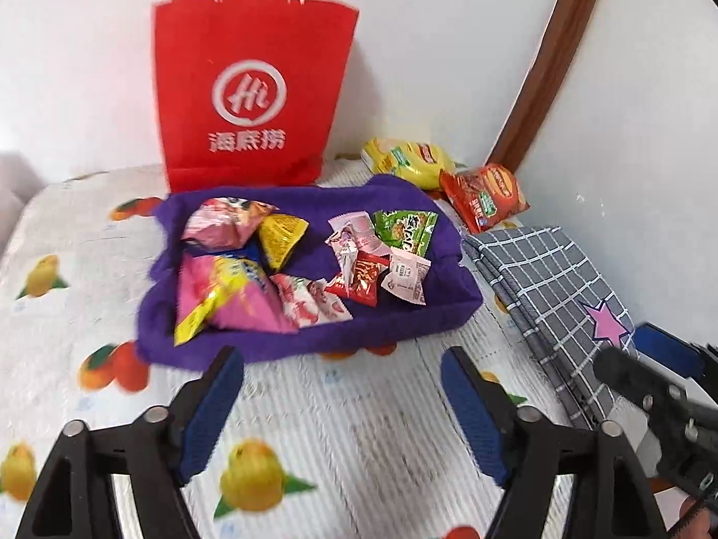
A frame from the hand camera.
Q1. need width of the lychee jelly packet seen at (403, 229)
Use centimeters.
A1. 4.9 centimeters

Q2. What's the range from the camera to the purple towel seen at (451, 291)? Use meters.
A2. 0.346 meters

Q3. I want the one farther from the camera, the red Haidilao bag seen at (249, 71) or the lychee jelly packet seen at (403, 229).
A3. the lychee jelly packet

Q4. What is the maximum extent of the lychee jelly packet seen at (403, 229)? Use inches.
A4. 3.1 inches

